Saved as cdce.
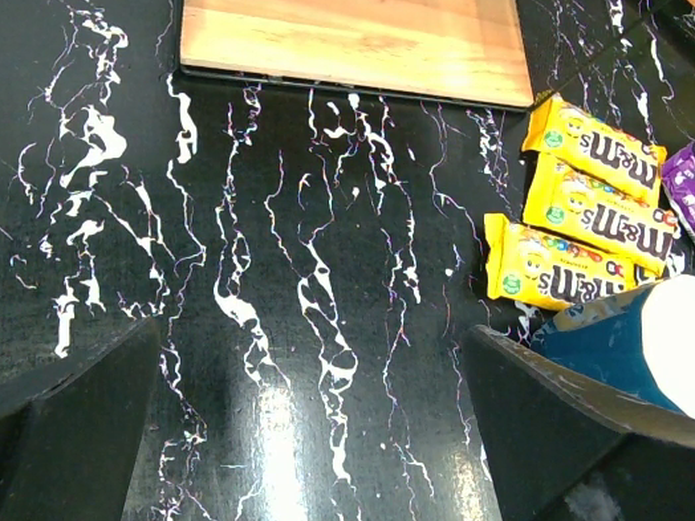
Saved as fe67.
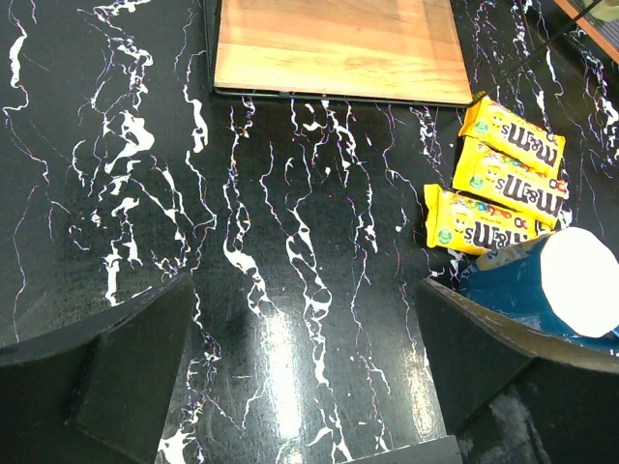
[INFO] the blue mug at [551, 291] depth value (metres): 0.270
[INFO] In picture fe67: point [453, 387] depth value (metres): 0.114
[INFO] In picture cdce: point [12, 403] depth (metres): 0.078
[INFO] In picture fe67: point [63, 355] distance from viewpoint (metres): 0.067
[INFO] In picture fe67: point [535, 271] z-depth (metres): 0.276
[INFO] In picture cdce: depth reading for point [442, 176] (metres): 0.406
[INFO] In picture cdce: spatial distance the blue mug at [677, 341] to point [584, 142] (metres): 0.203
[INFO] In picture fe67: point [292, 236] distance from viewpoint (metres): 0.341
